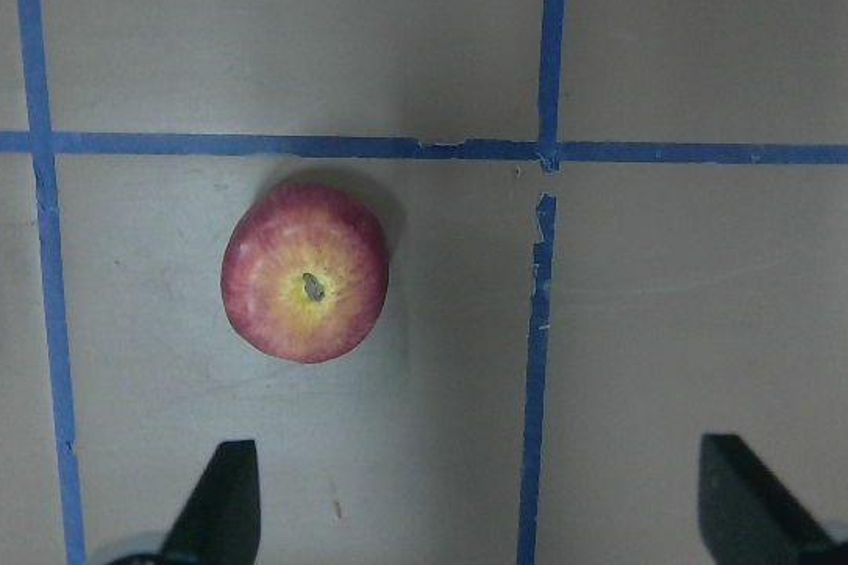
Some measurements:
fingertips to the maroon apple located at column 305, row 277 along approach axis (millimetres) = 139
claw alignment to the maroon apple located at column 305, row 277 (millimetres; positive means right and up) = -60, 7
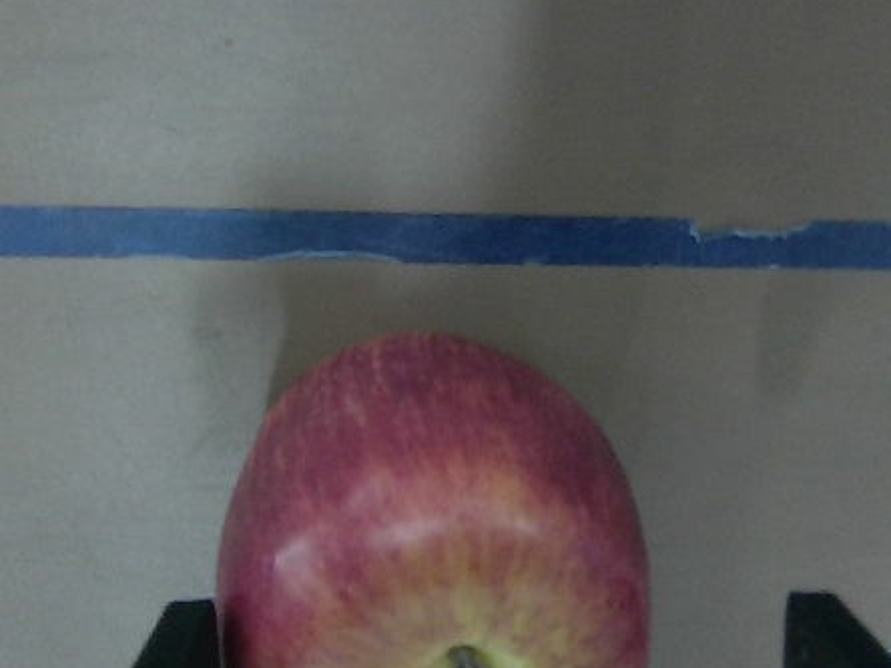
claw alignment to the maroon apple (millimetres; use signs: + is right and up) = -11, 19
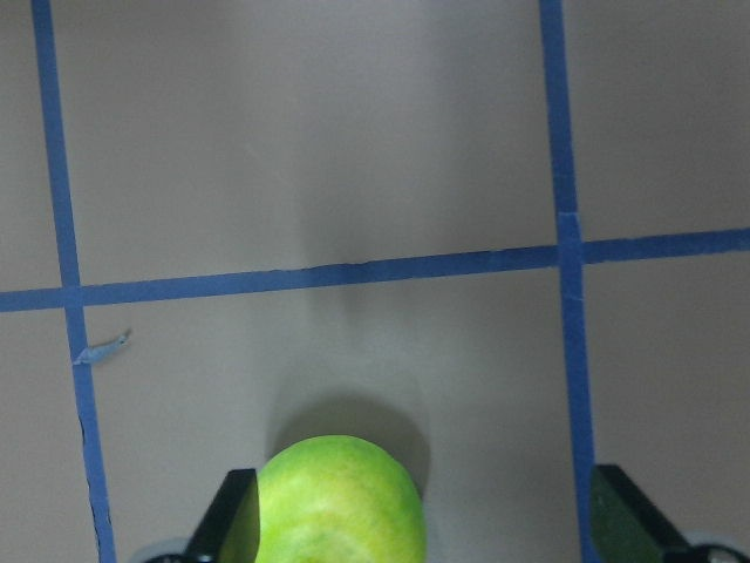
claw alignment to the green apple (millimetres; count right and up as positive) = -27, -27
